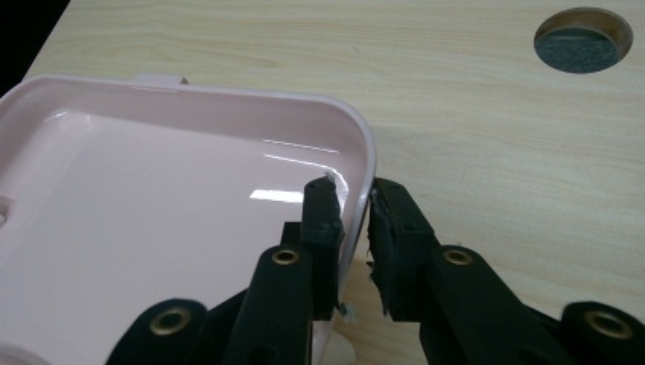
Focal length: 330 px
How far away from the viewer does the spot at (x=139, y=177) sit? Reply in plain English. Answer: Close to 20.3 cm.
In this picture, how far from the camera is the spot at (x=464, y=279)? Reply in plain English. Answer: It's about 6.8 cm away.
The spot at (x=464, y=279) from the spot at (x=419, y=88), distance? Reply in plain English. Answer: It comes to 18.3 cm.
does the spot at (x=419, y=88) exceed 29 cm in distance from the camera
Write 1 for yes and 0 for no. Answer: 0
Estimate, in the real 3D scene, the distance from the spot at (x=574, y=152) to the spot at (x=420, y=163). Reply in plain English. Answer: It's about 8.2 cm.
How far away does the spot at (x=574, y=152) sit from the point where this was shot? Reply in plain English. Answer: The camera is 18.2 cm from the spot at (x=574, y=152).
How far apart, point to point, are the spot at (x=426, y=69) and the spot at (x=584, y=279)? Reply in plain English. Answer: It's about 15.4 cm.
